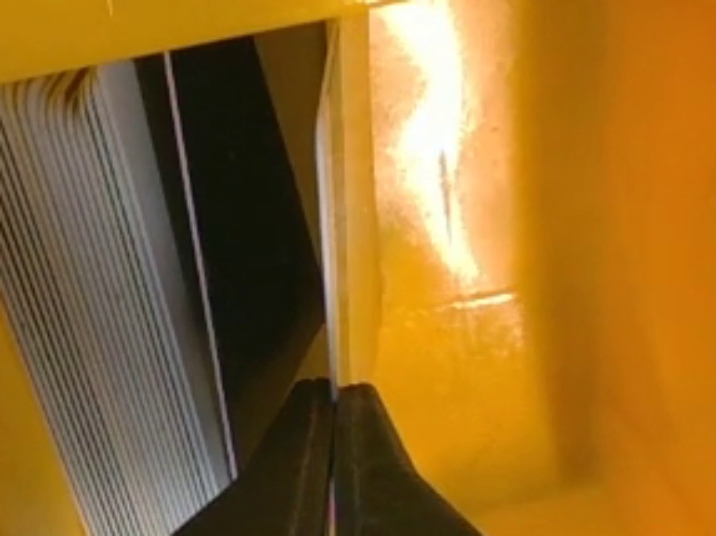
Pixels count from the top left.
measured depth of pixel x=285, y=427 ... 11.8 centimeters
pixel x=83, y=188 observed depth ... 11.7 centimeters
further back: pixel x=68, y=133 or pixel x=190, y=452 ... pixel x=190, y=452
